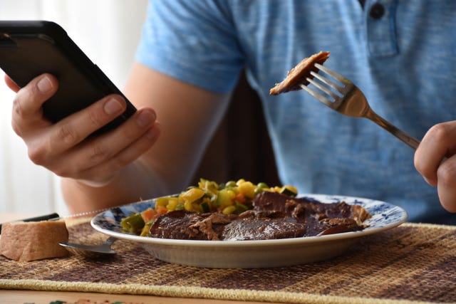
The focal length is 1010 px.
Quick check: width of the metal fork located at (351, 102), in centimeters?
2.4 cm
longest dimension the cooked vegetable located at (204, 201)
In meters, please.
0.157 m
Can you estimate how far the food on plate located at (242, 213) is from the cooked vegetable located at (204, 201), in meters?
0.067 m
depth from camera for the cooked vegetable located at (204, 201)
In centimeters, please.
90.5 cm
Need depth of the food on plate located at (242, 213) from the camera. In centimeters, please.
84.7 cm
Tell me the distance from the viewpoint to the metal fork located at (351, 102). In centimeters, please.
85.7 cm
